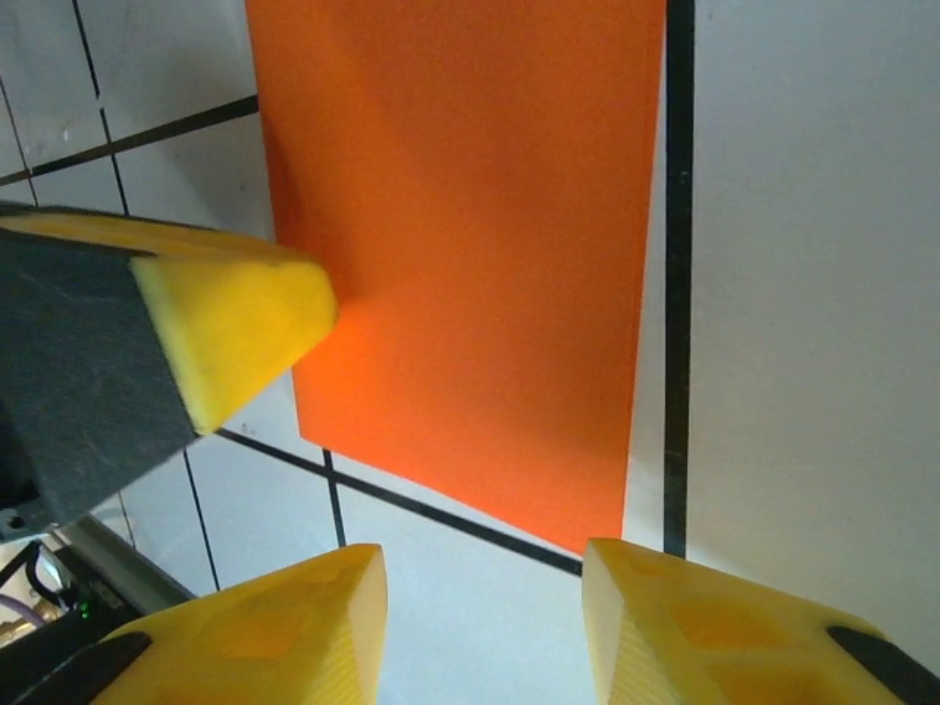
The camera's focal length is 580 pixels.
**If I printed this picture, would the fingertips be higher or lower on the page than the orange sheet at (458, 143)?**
lower

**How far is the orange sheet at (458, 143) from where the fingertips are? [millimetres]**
~76 mm

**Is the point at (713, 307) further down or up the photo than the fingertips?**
up

